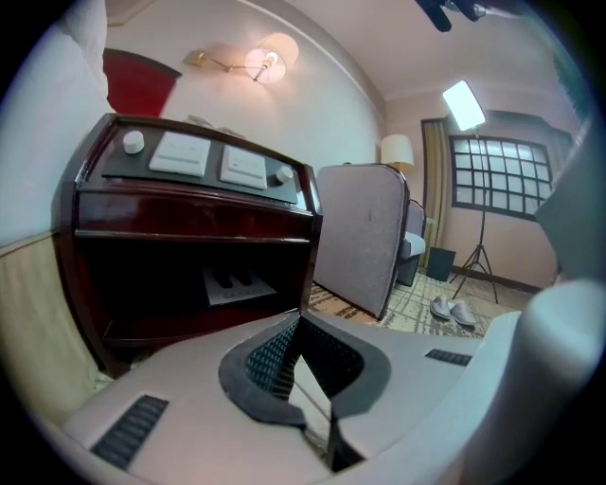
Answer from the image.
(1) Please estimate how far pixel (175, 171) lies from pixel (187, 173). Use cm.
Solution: 2.0
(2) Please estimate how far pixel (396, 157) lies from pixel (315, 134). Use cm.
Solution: 114.6
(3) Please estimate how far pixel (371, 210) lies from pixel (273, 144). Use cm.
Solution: 67.0
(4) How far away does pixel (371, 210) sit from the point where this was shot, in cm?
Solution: 55.5
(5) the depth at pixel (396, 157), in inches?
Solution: 54.8
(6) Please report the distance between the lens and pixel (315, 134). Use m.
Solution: 0.943
